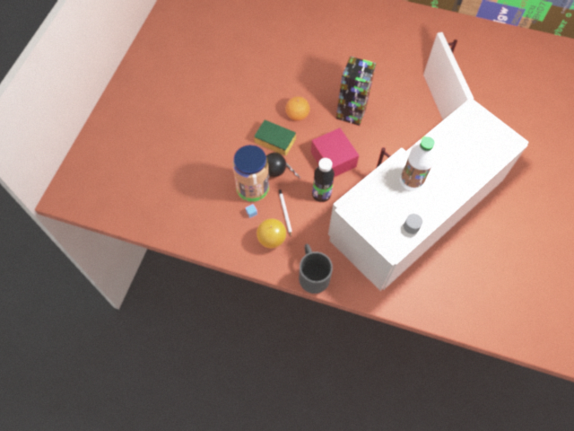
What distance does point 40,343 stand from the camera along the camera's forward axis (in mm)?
2170

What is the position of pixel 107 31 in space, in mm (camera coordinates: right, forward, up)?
(-507, 1568, 517)

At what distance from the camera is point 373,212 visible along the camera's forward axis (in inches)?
50.15

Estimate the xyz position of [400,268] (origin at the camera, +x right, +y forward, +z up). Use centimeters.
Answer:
(26.7, 131.9, -12.6)

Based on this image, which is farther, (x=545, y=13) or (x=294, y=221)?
(x=545, y=13)

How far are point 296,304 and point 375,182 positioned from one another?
3.438 feet

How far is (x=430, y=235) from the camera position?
128.5cm

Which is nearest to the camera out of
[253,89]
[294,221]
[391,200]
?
[391,200]

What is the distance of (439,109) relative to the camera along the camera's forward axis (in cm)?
160.7

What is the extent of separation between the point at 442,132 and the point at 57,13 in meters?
0.97

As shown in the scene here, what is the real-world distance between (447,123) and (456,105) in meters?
0.13

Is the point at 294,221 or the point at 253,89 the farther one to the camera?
the point at 253,89

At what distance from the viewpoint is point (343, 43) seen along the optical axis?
172.5 cm

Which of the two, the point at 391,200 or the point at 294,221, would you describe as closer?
the point at 391,200

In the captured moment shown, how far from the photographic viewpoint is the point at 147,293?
2.26m

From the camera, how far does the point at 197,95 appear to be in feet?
5.36

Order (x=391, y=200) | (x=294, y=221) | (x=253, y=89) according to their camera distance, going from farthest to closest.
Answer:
(x=253, y=89)
(x=294, y=221)
(x=391, y=200)

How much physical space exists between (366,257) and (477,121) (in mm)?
444

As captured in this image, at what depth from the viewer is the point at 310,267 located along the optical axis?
54.86 inches

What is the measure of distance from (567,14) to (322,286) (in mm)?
1125

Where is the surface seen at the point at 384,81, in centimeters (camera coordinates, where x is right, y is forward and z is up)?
(28.9, 166.1, 39.8)

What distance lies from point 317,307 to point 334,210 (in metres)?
1.01

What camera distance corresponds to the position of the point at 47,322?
2207 millimetres
